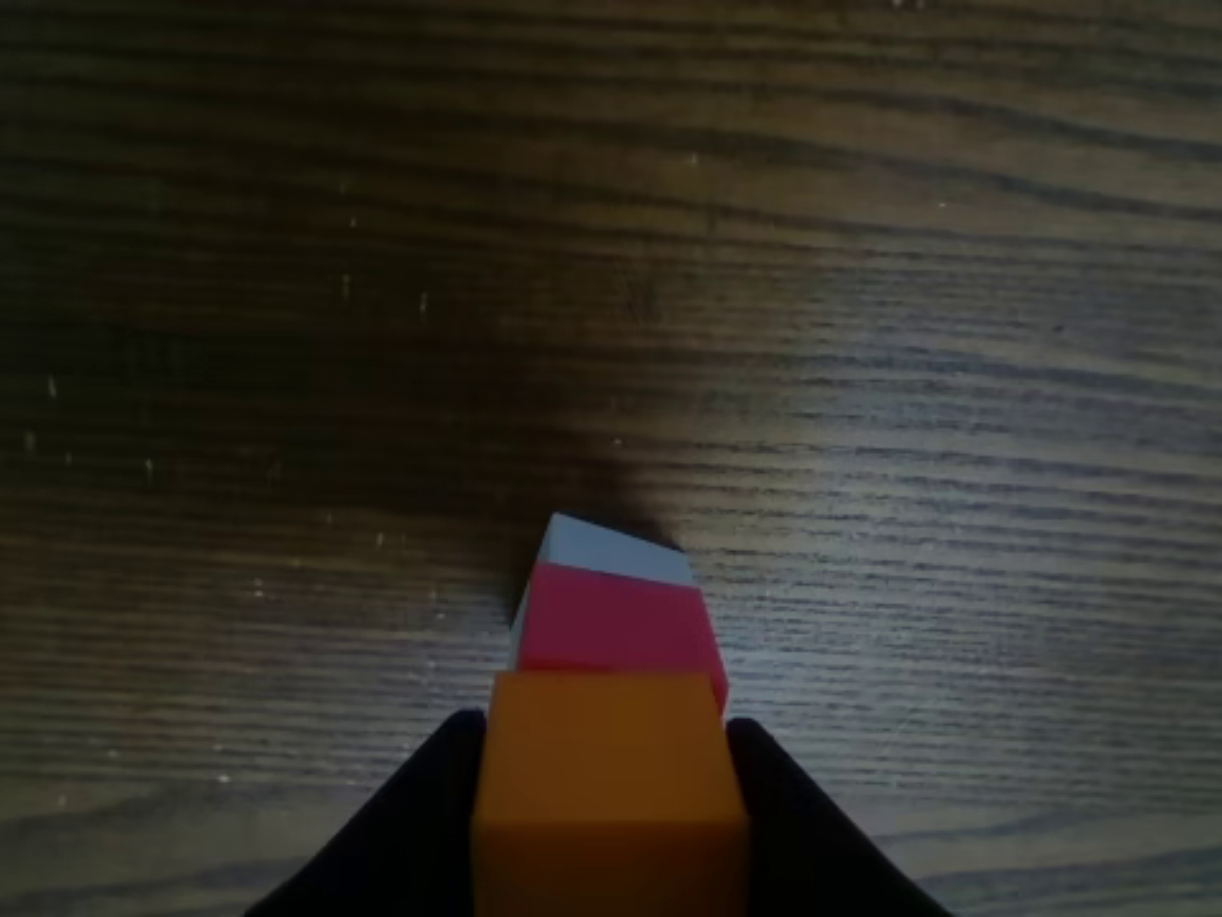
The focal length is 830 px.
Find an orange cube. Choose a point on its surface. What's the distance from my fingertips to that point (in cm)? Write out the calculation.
Where the fingertips would meet: pixel (594, 766), depth ≈ 9.6 cm
Orange cube: pixel (607, 831), depth ≈ 7.6 cm
Ahead = object depth - fingertip depth = 7.6 - 9.6 = -2.0 cm
Right of the fingertips ≈ 0.1 cm
Down from the fingertips ≈ -0.1 cm
Distance = sqrt(ahead^2 + right^2 + down^2) = sqrt((-2.0)^2 + 0.1^2 + (-0.1)^2) = 2.0 cm
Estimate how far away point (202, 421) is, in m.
0.142
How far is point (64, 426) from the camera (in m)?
0.142
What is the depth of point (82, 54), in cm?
12.7
